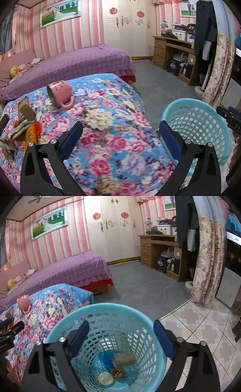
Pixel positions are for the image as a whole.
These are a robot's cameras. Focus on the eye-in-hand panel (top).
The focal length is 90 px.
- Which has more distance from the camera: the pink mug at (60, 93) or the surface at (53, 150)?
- The pink mug at (60, 93) is further.
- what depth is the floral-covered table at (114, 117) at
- Estimated at 8.2 inches.
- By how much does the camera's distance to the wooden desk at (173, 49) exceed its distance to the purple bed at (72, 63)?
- The wooden desk at (173, 49) is 32.4 inches farther back.
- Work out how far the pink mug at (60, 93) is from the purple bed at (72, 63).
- My estimate is 28.8 inches.
